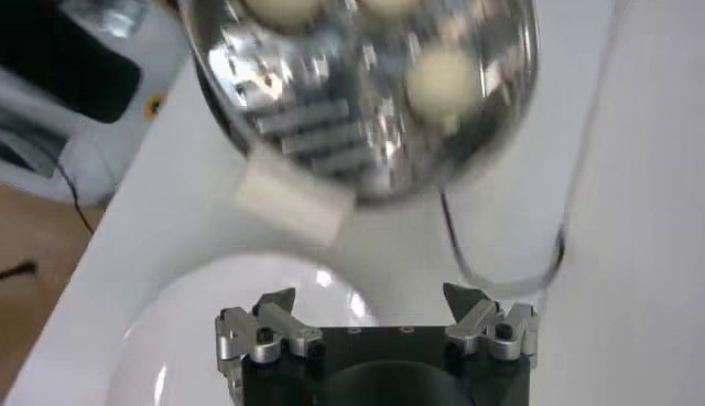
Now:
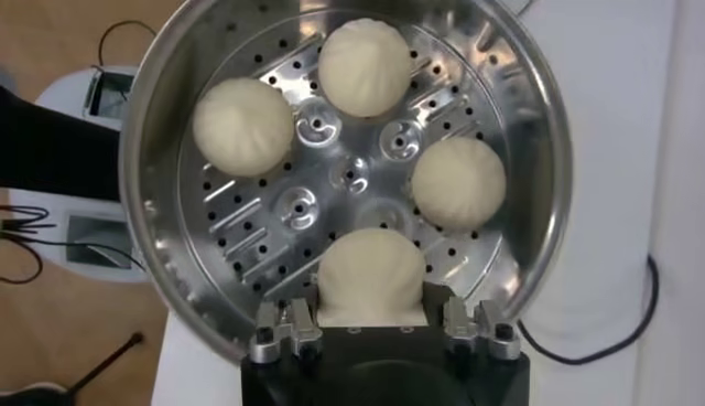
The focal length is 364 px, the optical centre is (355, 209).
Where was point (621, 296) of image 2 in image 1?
[535, 260]
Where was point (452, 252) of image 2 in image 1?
[427, 147]
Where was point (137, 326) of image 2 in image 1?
[33, 250]
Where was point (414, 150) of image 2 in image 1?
[416, 54]
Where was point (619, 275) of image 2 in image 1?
[536, 243]
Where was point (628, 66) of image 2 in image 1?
[570, 84]
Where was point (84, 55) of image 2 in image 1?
out of view
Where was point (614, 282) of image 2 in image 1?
[531, 248]
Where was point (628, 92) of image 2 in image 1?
[567, 103]
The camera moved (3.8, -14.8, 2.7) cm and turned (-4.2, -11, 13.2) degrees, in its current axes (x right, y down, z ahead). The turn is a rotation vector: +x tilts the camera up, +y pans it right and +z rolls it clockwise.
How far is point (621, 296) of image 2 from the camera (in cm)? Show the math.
Same point in image 1: (535, 260)
Lens distortion: small
With the camera's turn undone = (535, 260) rotated by (4.2, 11, -13.2) degrees = (636, 182)
Shift in y = 182 - 296 = -114 px
Pixels from centre = 182 - 209 = -27 px
Depth = (focal length * move down - pixels from centre * move ahead) / shift = (364 * (-14.8) - (-27) * 2.7) / (-114) = (-5387.2 - (-72.9)) / (-114) = -5314.3 / (-114) = 46.6 cm
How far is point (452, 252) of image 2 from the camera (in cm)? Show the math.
Same point in image 1: (427, 147)
Lens distortion: small
With the camera's turn undone = (427, 147) rotated by (4.2, 11, -13.2) degrees = (484, 91)
Shift in y = 91 - 252 = -161 px
Pixels from centre = 91 - 209 = -118 px
Depth = (focal length * move down - pixels from centre * move ahead) / shift = (364 * (-14.8) - (-118) * 2.7) / (-161) = (-5387.2 - (-318.6)) / (-161) = -5068.6 / (-161) = 31.5 cm
